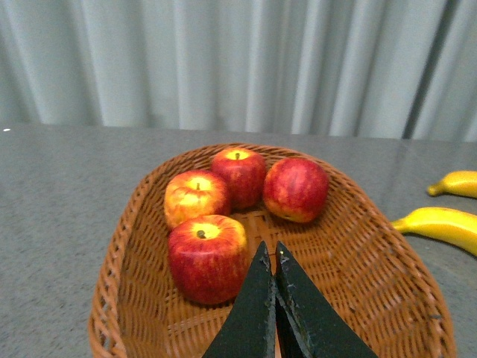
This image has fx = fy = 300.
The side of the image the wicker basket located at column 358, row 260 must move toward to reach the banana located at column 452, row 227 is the right.
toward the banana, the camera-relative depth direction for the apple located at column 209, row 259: farther
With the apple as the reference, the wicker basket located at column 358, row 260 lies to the right in the picture.
